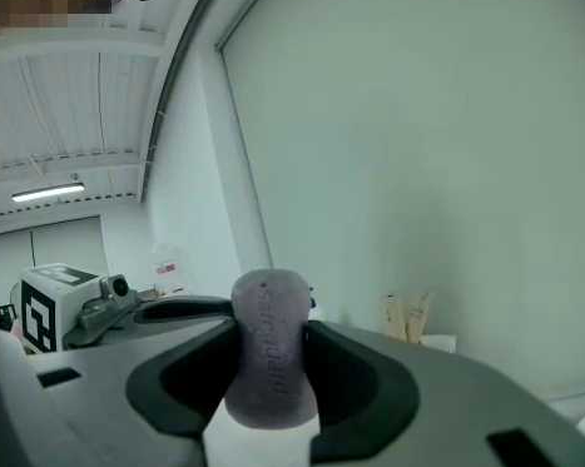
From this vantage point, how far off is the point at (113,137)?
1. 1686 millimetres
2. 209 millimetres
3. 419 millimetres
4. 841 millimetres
1.
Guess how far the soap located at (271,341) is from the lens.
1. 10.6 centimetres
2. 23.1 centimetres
1.
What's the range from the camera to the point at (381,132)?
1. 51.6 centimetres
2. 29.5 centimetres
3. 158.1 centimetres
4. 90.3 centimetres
1.
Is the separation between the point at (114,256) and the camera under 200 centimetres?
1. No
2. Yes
1.
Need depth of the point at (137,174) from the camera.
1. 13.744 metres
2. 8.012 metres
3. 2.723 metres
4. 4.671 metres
3.
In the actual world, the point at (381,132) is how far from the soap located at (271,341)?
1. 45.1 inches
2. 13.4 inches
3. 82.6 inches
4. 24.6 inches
4.
